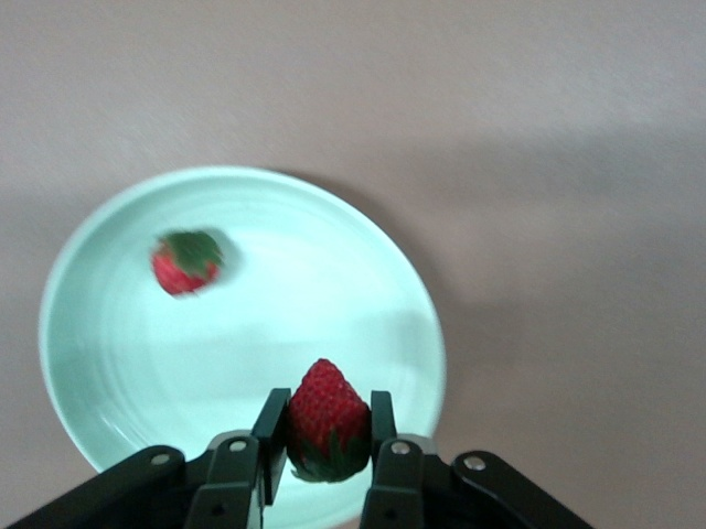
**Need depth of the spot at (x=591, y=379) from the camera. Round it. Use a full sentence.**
From the look of it, the spot at (x=591, y=379) is 23 cm from the camera.

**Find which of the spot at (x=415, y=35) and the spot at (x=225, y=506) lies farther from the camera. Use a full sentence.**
Between the spot at (x=415, y=35) and the spot at (x=225, y=506), the greater distance from the camera belongs to the spot at (x=415, y=35).

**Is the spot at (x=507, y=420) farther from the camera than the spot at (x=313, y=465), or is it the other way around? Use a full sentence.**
Of the spot at (x=507, y=420) and the spot at (x=313, y=465), the one with the larger depth is the spot at (x=507, y=420).

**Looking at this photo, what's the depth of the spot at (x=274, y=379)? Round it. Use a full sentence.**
In this image, the depth of the spot at (x=274, y=379) is roughly 24 cm.

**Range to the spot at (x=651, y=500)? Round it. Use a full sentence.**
In camera coordinates, the spot at (x=651, y=500) has a depth of 25 cm.

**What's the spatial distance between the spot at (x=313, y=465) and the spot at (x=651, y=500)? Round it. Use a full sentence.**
A string stretched from the spot at (x=313, y=465) to the spot at (x=651, y=500) would measure 23 cm.

